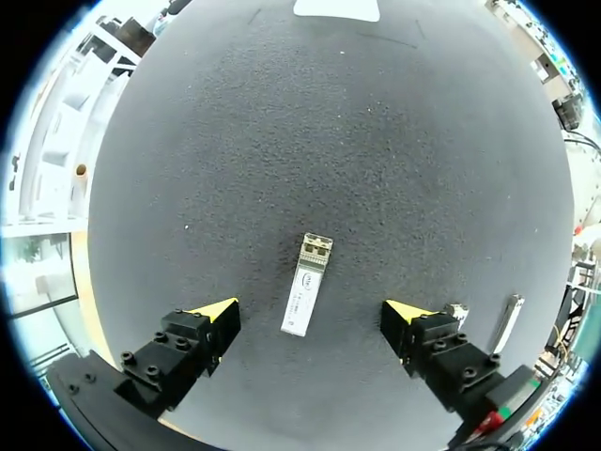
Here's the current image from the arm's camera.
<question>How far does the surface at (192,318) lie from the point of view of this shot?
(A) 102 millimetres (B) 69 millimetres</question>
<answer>(B) 69 millimetres</answer>
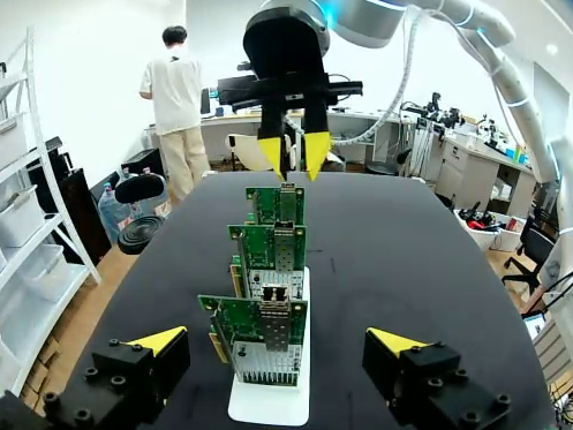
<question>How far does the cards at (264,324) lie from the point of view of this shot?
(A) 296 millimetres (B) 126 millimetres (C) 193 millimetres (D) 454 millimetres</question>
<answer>(B) 126 millimetres</answer>
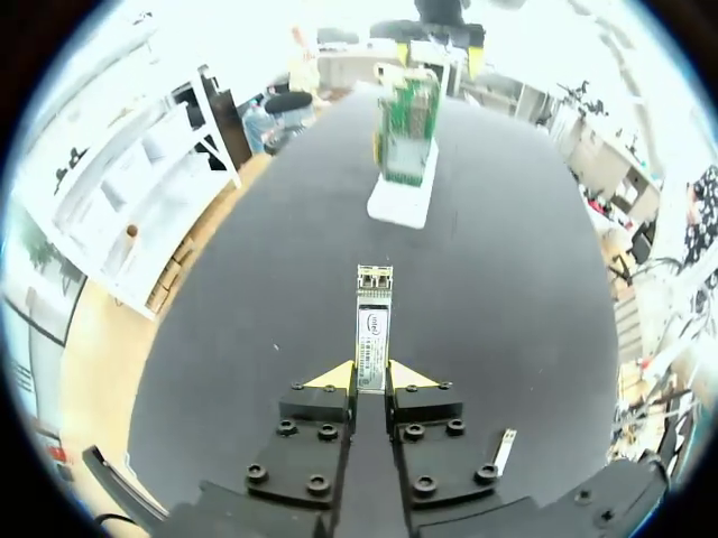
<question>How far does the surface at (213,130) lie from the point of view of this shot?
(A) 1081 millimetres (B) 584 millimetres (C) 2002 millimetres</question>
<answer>(A) 1081 millimetres</answer>
